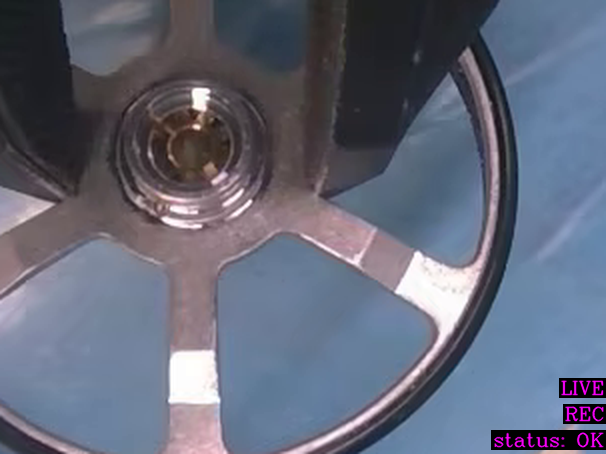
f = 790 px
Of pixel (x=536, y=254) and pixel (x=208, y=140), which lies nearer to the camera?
pixel (x=208, y=140)
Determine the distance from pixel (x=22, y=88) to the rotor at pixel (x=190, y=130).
2.5 cm
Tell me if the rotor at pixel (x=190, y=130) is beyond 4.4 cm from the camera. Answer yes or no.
yes
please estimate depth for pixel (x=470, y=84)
10.1 cm
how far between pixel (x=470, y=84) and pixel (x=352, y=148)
2.8 cm
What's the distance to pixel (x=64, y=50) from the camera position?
8.9 cm
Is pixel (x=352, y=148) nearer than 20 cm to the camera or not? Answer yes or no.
yes
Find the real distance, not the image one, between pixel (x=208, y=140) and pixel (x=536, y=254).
8.7 cm
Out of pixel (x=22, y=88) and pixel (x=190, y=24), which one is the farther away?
pixel (x=190, y=24)
